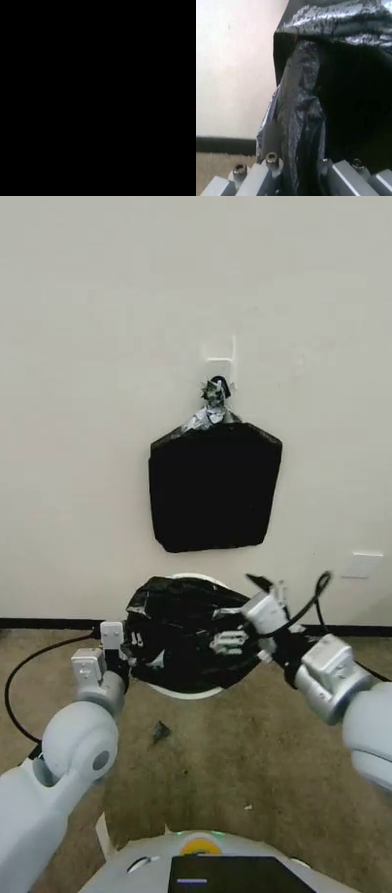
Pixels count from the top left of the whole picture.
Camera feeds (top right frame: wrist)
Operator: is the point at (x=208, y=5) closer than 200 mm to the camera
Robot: no
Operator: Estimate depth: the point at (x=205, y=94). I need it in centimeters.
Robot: 43.1 cm
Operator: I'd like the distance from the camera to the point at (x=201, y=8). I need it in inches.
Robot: 12.9 in
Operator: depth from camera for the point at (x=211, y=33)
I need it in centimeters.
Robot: 35.6 cm
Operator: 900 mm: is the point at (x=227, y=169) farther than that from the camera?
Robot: no
